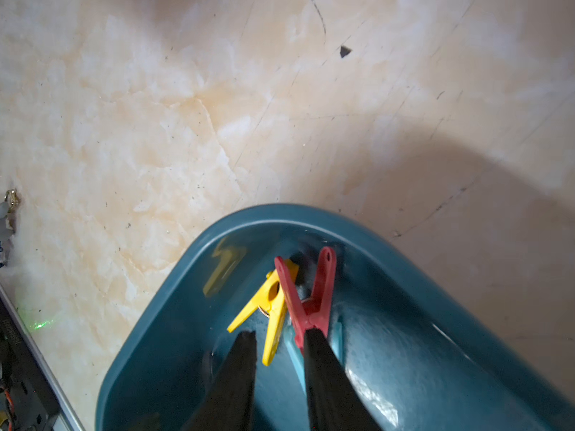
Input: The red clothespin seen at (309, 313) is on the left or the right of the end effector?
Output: Right
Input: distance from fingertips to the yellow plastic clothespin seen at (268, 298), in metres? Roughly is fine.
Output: 0.04 metres
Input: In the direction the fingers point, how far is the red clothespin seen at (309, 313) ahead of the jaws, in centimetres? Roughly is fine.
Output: 2 centimetres
